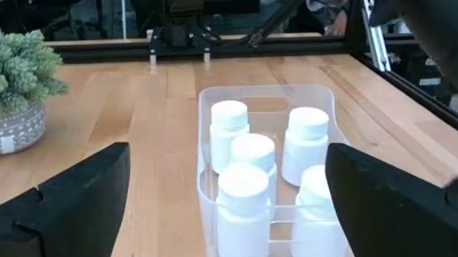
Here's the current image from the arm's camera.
Does the cap at 306,119 measure wider than 3 inches across? Answer yes or no. -> no
